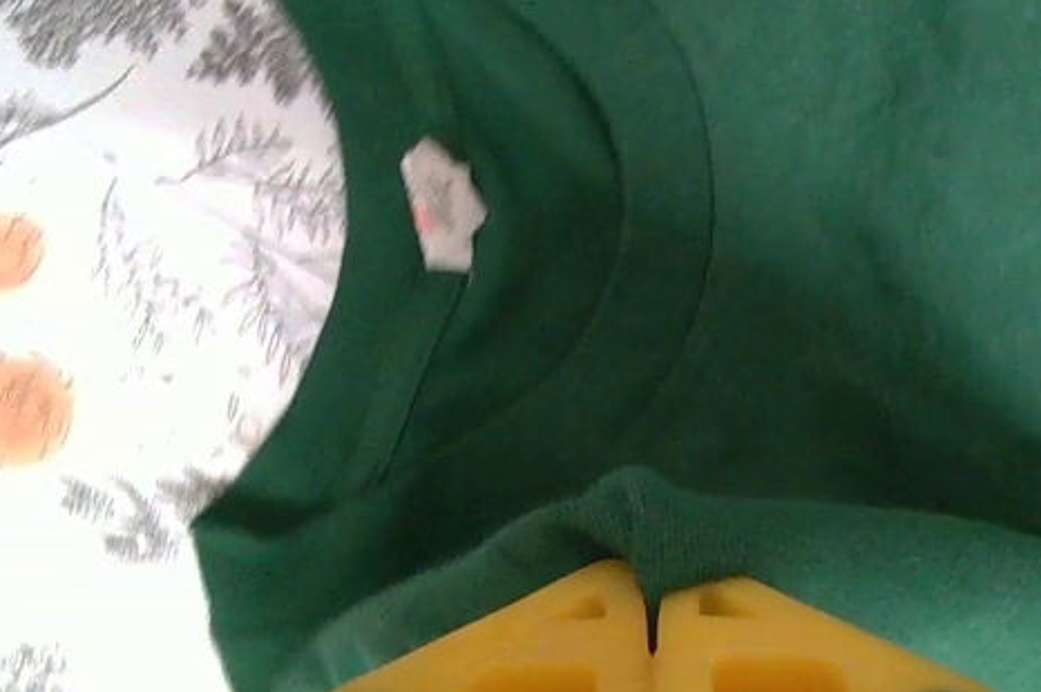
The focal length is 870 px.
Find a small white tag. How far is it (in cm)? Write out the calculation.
Position in the image: (445, 206)
Edge pixels: (430, 140), (465, 274)
Size in pixels = sqrt((465 - 430)^2 + (274 - 140)^2) = 138 px
True size: about 3.3 cm
Distance = focal length * true size / size in pixels = 870 * 3.3 / 138 = 20.8 cm
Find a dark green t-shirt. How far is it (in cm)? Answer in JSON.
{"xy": [883, 92], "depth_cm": 21.6}
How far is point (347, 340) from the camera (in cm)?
21.2
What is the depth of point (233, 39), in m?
0.22
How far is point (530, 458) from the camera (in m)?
0.21
